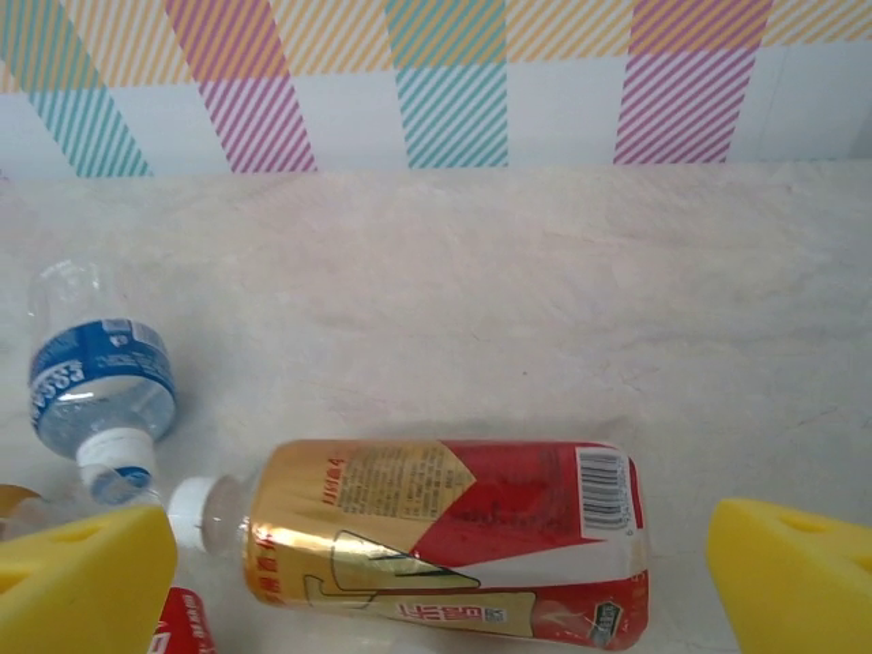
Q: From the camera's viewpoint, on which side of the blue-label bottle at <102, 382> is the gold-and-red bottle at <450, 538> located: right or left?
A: right
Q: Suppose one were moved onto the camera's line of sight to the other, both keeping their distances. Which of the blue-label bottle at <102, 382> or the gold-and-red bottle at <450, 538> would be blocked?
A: the blue-label bottle
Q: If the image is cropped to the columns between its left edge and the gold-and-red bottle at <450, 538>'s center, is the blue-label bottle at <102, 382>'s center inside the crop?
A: yes
